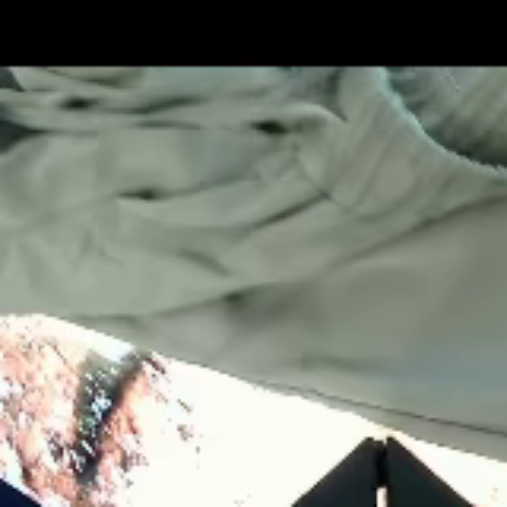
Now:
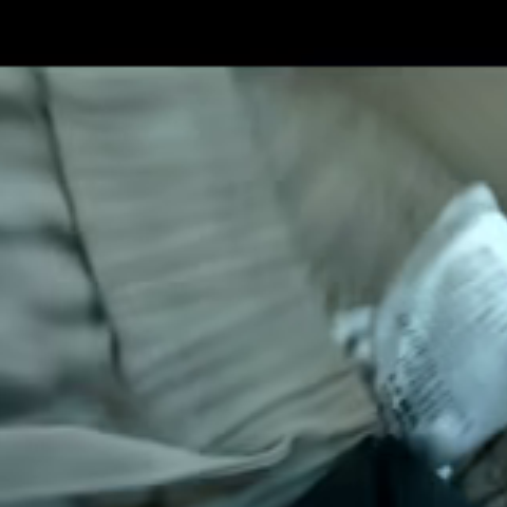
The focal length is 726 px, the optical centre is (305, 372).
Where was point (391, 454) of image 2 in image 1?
on the gripper
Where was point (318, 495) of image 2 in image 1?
on the gripper
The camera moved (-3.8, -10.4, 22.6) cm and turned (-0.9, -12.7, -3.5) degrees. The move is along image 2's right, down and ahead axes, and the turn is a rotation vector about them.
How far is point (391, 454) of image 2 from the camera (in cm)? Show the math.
Match in image 1: it moves with the camera, so can't triangulate
Depth ≈ 15.1 cm
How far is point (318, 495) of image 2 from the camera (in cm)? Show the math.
Match in image 1: it moves with the camera, so can't triangulate
Depth ≈ 13.1 cm
